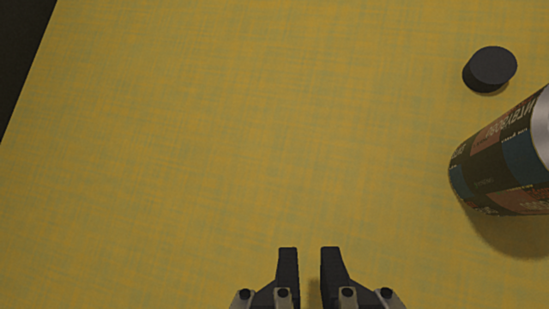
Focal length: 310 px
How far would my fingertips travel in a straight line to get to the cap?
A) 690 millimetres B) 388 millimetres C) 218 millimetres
C)
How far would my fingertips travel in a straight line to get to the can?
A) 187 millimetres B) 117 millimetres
B)
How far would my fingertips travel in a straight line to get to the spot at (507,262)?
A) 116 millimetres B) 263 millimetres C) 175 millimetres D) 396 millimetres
C)
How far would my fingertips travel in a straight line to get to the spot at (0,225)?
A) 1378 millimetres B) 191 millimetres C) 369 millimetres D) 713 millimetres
C)
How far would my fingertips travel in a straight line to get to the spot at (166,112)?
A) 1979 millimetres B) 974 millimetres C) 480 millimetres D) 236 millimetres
D)
